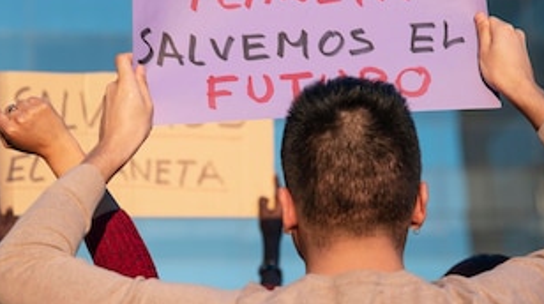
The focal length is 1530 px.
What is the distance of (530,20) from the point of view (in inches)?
1046

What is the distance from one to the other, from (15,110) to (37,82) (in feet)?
11.6

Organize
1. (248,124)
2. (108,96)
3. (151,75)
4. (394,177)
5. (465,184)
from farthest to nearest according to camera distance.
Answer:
1. (465,184)
2. (248,124)
3. (151,75)
4. (108,96)
5. (394,177)

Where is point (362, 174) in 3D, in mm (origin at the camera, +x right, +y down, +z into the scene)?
(140, 34, 2367)

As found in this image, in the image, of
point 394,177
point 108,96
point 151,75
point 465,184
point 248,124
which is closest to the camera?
point 394,177

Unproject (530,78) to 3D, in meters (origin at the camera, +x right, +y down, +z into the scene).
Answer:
(0.48, -0.14, 2.87)

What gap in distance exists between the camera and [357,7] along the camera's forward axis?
141 inches

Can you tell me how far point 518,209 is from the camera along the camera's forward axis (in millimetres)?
25697

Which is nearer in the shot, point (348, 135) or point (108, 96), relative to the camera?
point (348, 135)

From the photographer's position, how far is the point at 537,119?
2.70 m

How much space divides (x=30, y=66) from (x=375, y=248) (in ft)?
73.1

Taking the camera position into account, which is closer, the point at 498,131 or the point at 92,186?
the point at 92,186

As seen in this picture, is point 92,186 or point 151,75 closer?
point 92,186

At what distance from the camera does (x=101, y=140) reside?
2.69 meters

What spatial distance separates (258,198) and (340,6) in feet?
9.97

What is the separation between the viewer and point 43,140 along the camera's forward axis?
285cm

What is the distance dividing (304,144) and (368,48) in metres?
1.17

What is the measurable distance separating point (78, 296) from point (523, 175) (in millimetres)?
23992

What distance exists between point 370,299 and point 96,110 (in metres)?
4.23

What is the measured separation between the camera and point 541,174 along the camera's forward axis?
25.8m

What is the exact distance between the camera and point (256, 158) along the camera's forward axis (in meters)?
6.59

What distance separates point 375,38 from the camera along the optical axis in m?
3.54

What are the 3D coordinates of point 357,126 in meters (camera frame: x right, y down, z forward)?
(0.13, -0.04, 2.40)
